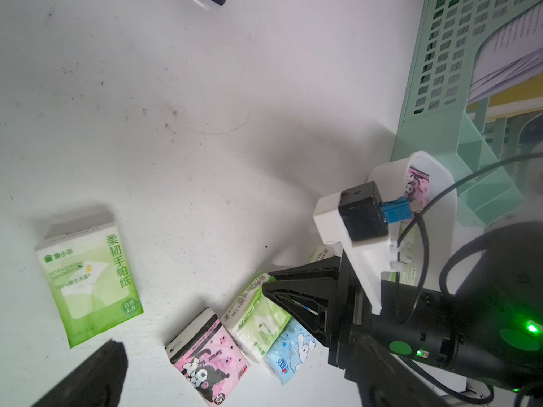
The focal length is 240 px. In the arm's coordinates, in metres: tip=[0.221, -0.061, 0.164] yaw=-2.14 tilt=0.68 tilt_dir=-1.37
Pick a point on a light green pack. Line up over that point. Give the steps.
Light green pack: at (83, 262)
Going straight down, the gripper lands at: (159, 268)
Error right in the image ~ -0.059 m
Error up in the image ~ 0.016 m
Image right, in the arm's axes = (cos(yaw), sin(yaw)) = (cos(-2.14), sin(-2.14)) = (-0.539, -0.842)
Image up, in the arm's axes = (-sin(yaw), cos(yaw)) = (0.842, -0.539)
Move = error right * image right + error up * image up = -0.059 * (-0.539, -0.842) + 0.016 * (0.842, -0.539) = (0.045, 0.041) m
New position = tip + move = (0.221, -0.061) + (0.045, 0.041) = (0.266, -0.020) m
Distance to move = sqrt(0.045**2 + 0.041**2) = 0.061 m
Already lined up (within 0.02 m)? 0.061 >= 0.02, so no
